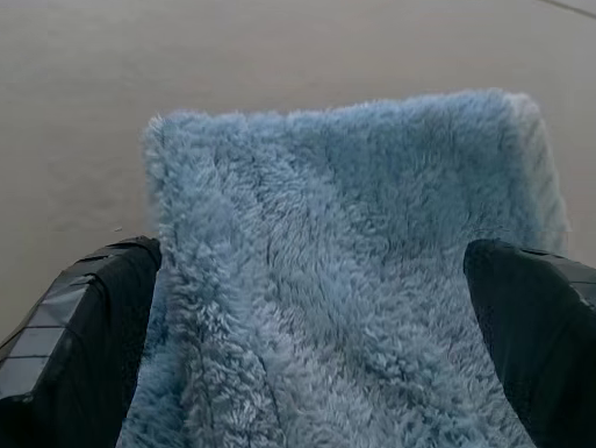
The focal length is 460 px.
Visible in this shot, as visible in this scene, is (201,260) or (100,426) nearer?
(100,426)

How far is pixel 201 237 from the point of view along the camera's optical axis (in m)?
0.105

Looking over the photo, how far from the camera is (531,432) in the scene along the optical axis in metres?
0.077

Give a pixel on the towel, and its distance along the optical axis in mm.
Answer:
(347, 294), 117 mm

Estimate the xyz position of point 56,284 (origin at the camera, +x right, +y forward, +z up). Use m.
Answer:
(-0.038, 0.069, -0.009)

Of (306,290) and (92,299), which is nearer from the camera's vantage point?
(92,299)

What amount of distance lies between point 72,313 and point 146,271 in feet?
0.092

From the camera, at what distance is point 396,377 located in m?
0.113

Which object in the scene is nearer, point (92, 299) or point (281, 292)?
point (92, 299)

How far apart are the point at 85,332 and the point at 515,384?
7.0 centimetres

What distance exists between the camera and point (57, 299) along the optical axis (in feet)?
0.214

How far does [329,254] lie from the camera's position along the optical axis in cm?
12.0

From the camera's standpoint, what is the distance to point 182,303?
9.8 centimetres

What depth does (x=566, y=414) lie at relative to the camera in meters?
0.071

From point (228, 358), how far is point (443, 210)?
7.8 centimetres

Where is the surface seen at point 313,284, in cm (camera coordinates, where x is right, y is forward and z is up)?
(0.3, 11.4, -1.5)

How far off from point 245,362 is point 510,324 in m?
0.051

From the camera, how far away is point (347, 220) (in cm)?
12.7
